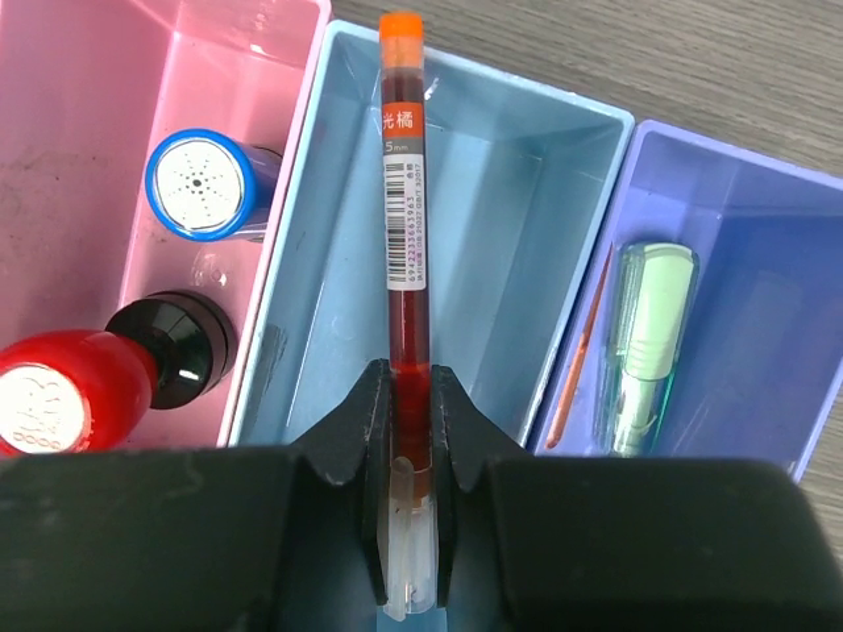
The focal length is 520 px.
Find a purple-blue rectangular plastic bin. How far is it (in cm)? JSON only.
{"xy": [756, 382], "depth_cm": 15.7}
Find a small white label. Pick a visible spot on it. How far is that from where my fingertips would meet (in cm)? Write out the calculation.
Where the fingertips would meet: pixel (413, 377), depth ≈ 14.9 cm
Small white label: pixel (402, 167), depth ≈ 11.8 cm
Forward = object depth − fingertip depth = 11.8 − 14.9 = -3.1 cm
Right of the fingertips ≈ -0.2 cm
Down from the fingertips ≈ -5.2 cm
Total distance = √(forward² + right² + down²) = √((-3.1)² + (-0.2)² + (-5.2)²) = 6.1 cm
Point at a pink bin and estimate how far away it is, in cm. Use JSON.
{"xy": [103, 78], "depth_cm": 15.2}
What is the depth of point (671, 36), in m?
0.182
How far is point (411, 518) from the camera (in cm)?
12.4
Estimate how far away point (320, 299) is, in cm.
19.4
